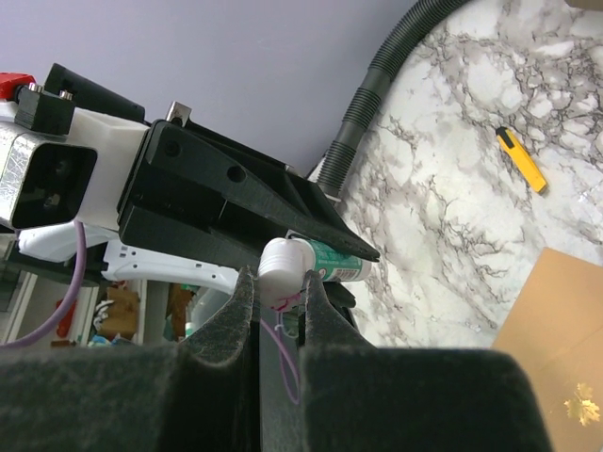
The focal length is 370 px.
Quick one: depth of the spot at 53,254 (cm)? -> 43.3cm.
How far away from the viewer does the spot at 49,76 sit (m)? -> 0.215m.
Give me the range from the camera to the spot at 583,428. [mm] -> 304mm.
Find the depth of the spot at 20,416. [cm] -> 3.0cm.
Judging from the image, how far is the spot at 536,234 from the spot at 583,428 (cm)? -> 17.7cm.
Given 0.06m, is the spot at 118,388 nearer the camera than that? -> Yes.
